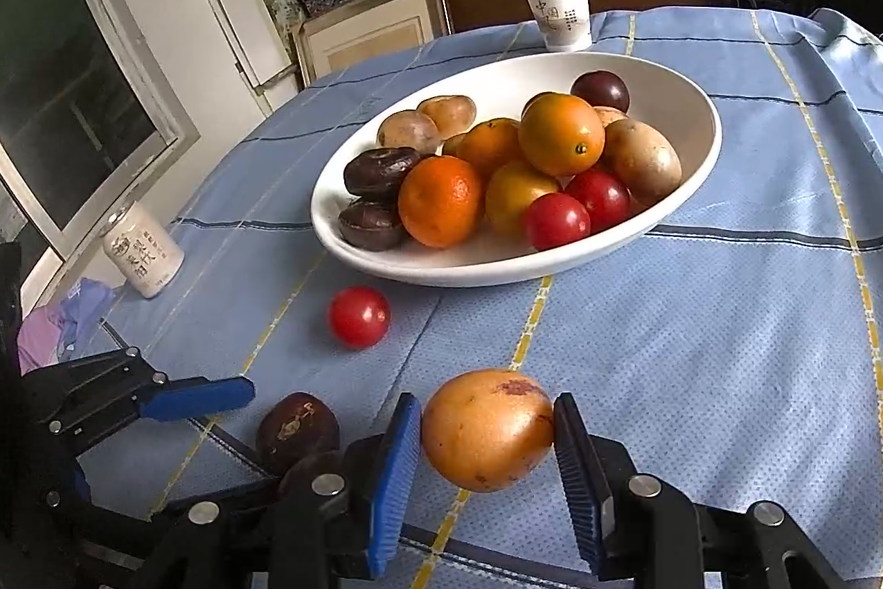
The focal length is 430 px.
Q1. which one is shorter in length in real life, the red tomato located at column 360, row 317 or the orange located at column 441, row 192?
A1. The red tomato

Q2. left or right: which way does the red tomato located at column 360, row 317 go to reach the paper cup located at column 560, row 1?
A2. Right

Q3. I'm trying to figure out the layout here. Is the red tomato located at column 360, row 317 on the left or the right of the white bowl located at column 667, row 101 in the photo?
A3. Left

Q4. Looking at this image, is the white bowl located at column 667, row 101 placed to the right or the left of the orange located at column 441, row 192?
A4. Right

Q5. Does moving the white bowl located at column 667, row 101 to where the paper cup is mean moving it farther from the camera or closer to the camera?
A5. Farther

